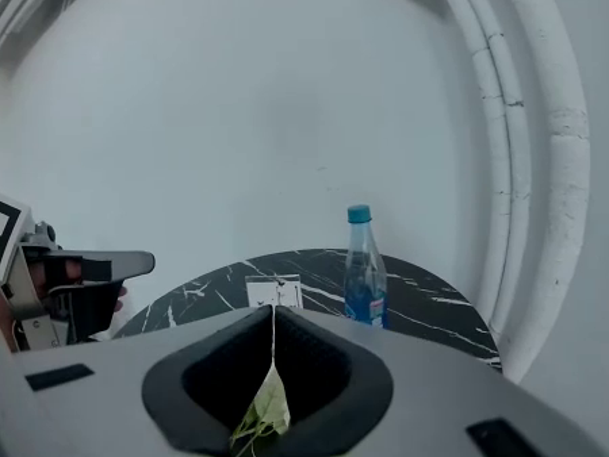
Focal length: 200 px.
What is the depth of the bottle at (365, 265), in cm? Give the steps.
Actual size ≈ 5.3 cm
Edge pixels: (345, 265), (383, 265)
Size in the image = 383 - 345 = 38 px
Depth = focal length × actual size / size in the image = 200 × 5.3 / 38 = 27.9 cm
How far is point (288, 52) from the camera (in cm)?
62.5
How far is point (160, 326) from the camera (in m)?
0.420
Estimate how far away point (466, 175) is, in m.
0.592
